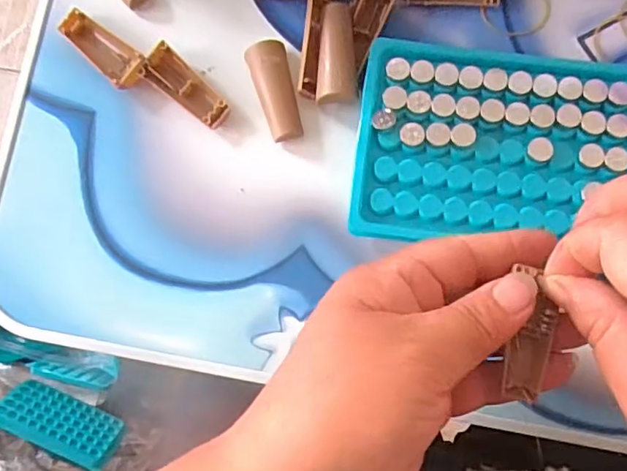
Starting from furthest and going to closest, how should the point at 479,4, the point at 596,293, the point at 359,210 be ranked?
the point at 479,4
the point at 359,210
the point at 596,293

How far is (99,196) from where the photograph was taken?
291 millimetres

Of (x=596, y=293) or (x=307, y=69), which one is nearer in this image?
(x=596, y=293)

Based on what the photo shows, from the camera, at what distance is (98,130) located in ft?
0.978

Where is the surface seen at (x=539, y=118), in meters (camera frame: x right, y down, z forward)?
(0.105, -0.055, 0.266)

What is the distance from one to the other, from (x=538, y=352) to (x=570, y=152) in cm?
10.4

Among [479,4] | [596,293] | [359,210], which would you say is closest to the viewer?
[596,293]

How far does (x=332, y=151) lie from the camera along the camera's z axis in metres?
0.289

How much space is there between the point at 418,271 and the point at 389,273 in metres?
0.012

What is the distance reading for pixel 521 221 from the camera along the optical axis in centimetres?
26.4

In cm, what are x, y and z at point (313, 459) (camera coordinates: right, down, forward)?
(0.0, 6.6, 16.8)

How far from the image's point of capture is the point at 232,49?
0.985ft

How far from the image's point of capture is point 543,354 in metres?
0.217

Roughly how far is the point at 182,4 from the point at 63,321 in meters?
0.177

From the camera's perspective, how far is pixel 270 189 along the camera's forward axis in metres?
0.288

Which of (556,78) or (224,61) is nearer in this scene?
(556,78)

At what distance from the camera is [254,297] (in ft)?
0.912

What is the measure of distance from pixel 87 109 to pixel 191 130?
0.057 metres

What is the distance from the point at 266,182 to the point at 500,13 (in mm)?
149

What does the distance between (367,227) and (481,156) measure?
64mm

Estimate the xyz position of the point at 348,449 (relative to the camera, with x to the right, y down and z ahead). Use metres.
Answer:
(0.010, 0.063, 0.168)

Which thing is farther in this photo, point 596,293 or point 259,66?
point 259,66

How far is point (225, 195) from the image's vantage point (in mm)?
289
